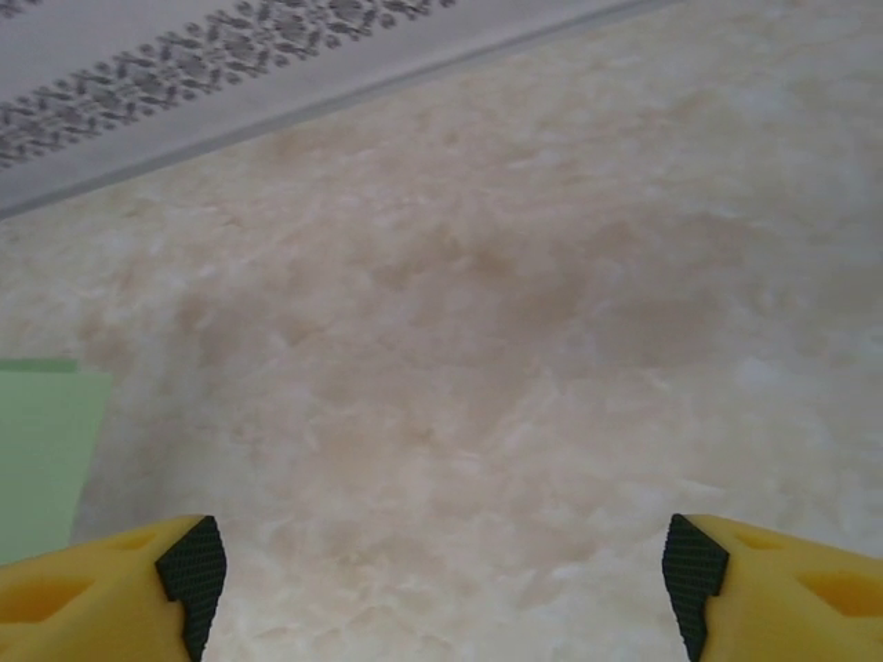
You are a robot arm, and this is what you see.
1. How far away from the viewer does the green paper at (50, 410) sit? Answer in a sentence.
The green paper at (50, 410) sits about 273 millimeters away.
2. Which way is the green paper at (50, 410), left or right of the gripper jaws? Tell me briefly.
Left, judging by the image.
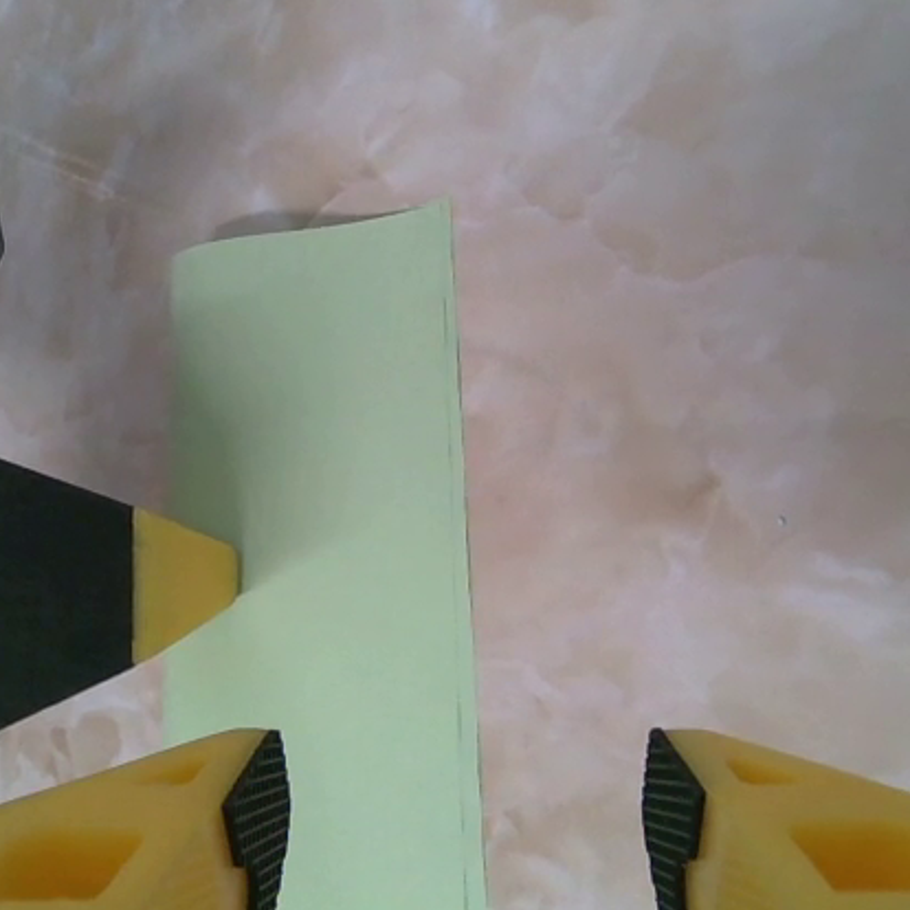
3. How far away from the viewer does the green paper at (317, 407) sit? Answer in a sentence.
The green paper sits about 241 millimeters away.
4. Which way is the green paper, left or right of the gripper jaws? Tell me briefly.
Left, judging by the image.
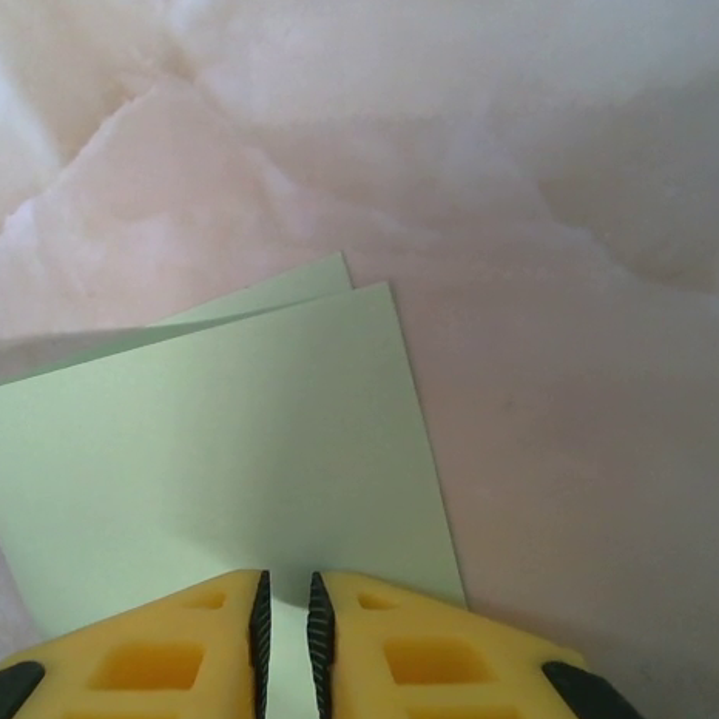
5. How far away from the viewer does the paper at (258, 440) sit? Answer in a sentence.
The paper at (258, 440) sits about 92 millimeters away.
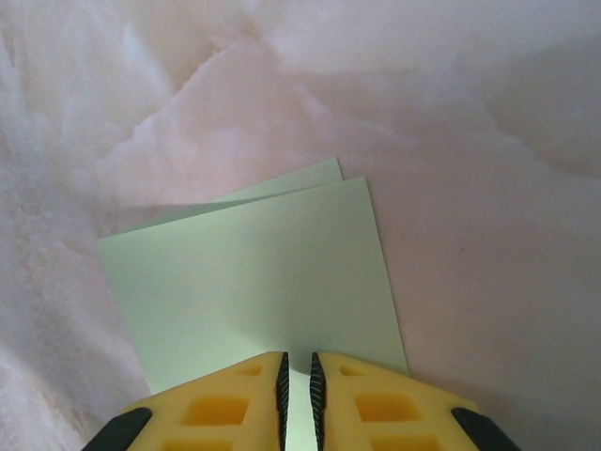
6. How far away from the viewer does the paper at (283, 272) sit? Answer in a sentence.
The paper at (283, 272) sits about 89 millimeters away.
